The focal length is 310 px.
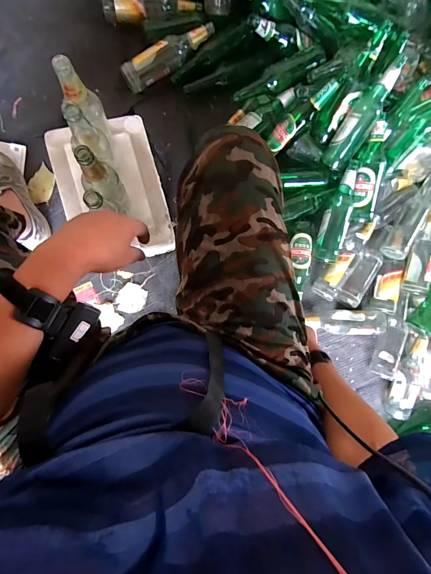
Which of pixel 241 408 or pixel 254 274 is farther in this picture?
pixel 254 274

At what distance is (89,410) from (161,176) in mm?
729

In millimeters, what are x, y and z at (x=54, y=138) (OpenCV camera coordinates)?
(-375, -345, 721)

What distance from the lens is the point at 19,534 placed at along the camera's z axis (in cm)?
19.5

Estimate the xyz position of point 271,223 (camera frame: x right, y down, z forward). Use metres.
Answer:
(0.079, -0.089, 0.438)

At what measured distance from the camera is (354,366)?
3.064ft

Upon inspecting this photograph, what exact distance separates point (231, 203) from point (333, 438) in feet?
1.13

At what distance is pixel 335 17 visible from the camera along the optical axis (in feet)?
2.49

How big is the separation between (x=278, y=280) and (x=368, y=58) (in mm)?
636

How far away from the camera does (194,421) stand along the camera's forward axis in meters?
0.26

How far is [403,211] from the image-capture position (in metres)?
0.86

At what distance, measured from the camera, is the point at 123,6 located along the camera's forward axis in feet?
2.61

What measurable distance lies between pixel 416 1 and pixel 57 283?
3.342 feet

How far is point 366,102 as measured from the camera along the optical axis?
74.0 centimetres

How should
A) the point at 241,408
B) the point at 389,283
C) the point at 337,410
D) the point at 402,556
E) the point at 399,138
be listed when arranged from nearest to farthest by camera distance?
the point at 402,556 → the point at 241,408 → the point at 337,410 → the point at 399,138 → the point at 389,283

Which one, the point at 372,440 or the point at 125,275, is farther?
the point at 125,275

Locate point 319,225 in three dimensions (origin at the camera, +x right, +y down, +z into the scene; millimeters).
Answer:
(287, -168, 854)

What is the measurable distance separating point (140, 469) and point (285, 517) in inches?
4.36

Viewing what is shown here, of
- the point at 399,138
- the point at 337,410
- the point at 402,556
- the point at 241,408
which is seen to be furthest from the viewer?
the point at 399,138

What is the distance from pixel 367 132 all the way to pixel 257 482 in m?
0.83

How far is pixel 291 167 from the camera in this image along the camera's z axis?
90.4 cm

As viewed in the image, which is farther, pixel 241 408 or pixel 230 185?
pixel 230 185

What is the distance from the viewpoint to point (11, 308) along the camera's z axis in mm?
324
